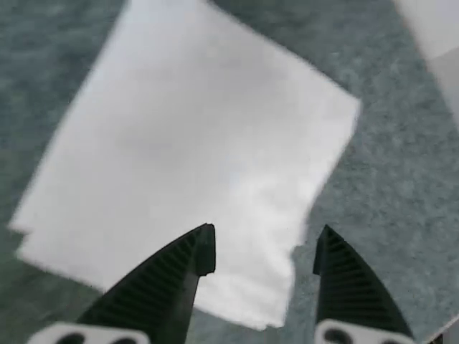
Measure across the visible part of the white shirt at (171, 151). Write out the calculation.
Actual size ~ 16.5 cm
Edges: (66, 113), (312, 204)
Size in the image = sqrt((312 - 66)**2 + (204 - 113)**2) = 262 px
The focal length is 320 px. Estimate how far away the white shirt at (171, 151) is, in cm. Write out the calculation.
Distance = focal length * actual size / size in the image = 320 * 16.5 / 262 = 20.2 cm
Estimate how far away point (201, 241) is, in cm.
11.8
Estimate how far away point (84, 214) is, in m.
0.188
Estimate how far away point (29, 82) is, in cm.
17.6
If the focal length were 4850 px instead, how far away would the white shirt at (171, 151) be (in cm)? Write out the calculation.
Distance = focal length * actual size / size in the image = 4850 * 16.5 / 262 = 305.4 cm
